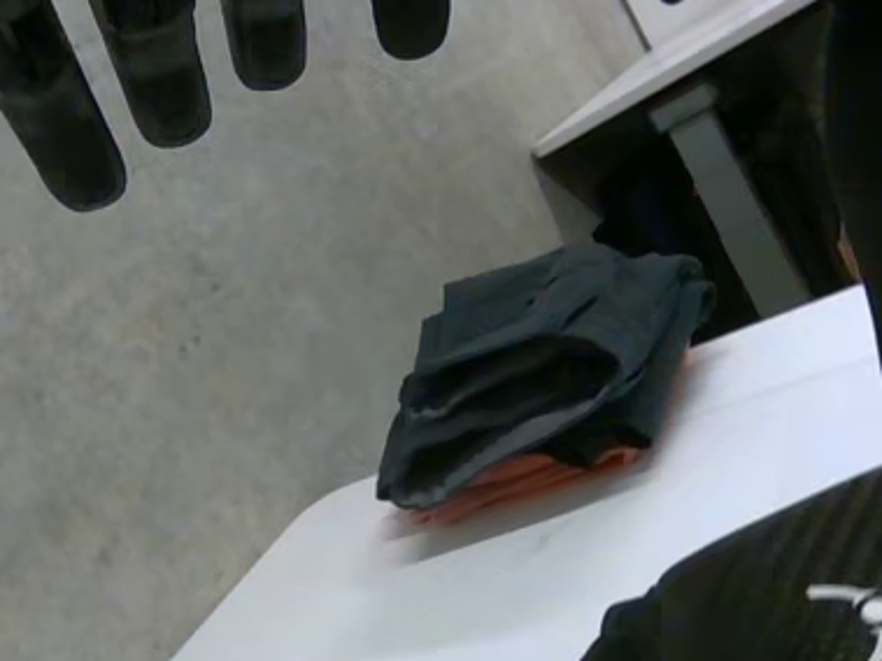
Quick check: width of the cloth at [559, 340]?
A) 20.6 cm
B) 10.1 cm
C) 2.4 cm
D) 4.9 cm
A
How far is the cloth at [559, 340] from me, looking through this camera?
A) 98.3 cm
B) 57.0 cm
B
